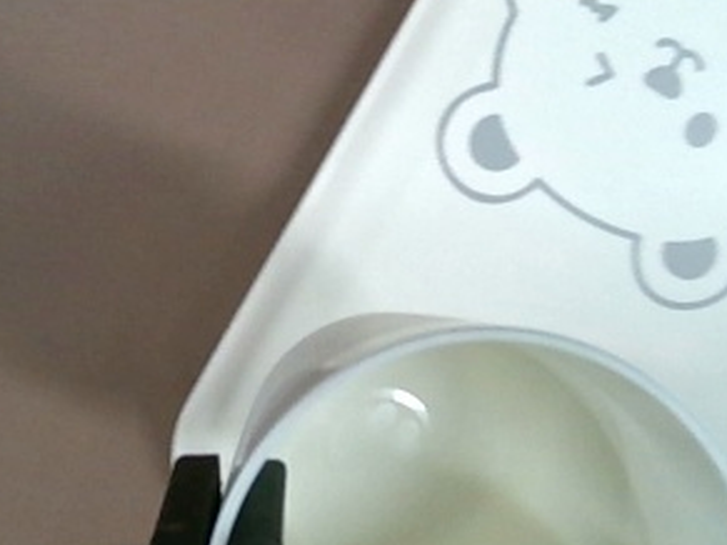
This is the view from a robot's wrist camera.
is pixel (118, 116) closer than 0.47 metres to the camera
Write 1 for yes and 0 for no.
1

distance from camera to pixel (398, 346)? Answer in a sentence.
From the lens, pixel (398, 346) is about 0.154 metres away.

Compute the depth of pixel (63, 266) in camera coordinates. Answer in a sentence.
The depth of pixel (63, 266) is 0.260 metres.

Range to pixel (216, 236)? Answer in a sentence.
From the lens, pixel (216, 236) is about 0.262 metres away.

Estimate the camera's range to pixel (500, 476). Answer in a sentence.
From where the picture was taken, pixel (500, 476) is about 0.207 metres away.

